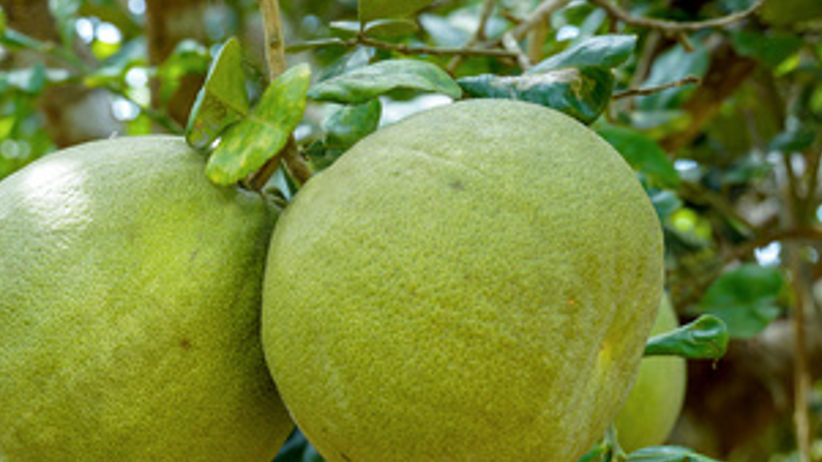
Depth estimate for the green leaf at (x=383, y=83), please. Approximately 75.0cm
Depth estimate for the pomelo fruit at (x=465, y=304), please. Approximately 66.9cm
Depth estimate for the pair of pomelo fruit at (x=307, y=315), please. Approximately 69.5cm
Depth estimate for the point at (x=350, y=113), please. Approximately 77.2cm
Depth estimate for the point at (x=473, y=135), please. Approximately 70.5cm
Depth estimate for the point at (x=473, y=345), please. Approximately 67.0cm
